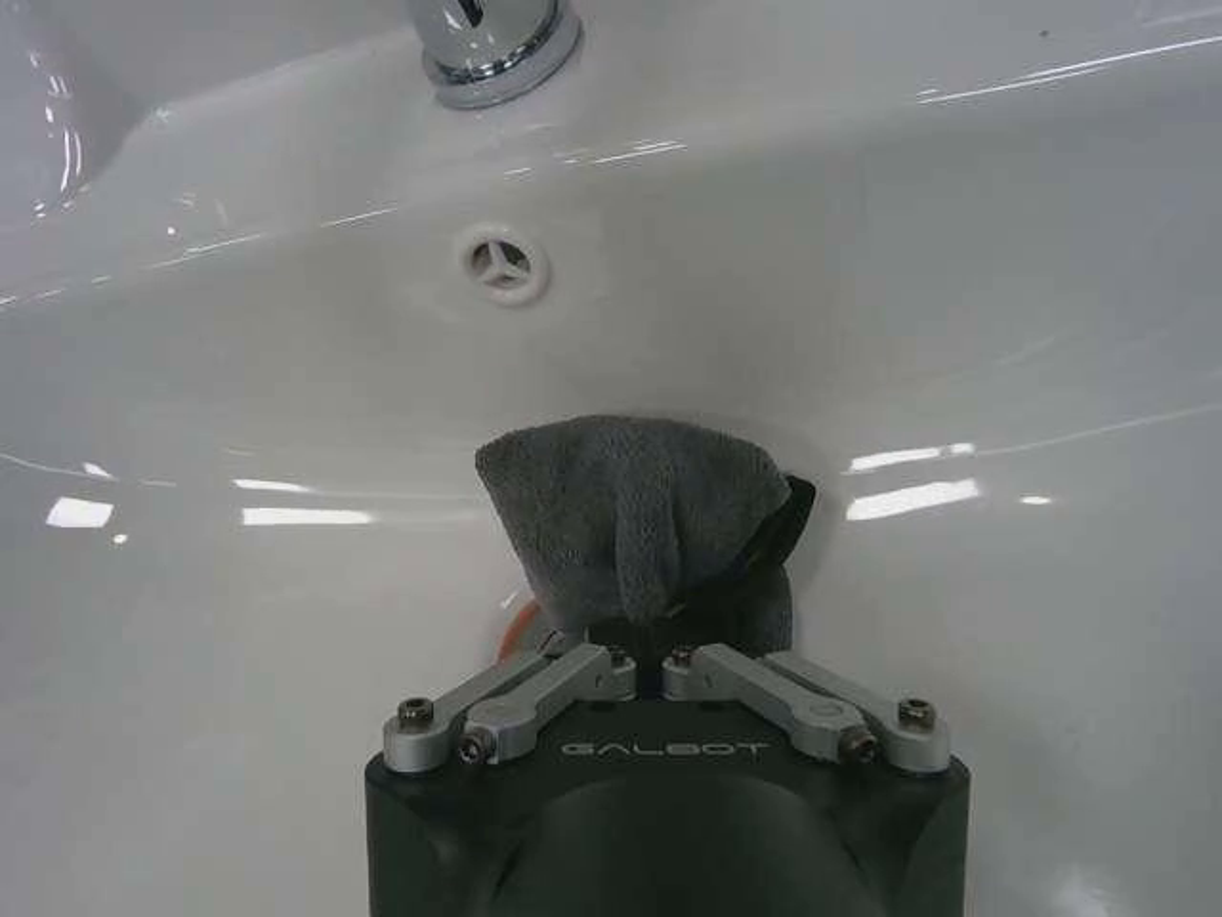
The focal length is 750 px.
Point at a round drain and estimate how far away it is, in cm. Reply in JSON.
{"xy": [503, 262], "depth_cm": 23.0}
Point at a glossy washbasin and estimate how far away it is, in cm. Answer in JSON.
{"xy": [909, 258], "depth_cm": 20.2}
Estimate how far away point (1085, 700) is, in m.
0.217
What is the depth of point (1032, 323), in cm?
20.7
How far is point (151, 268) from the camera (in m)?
0.240
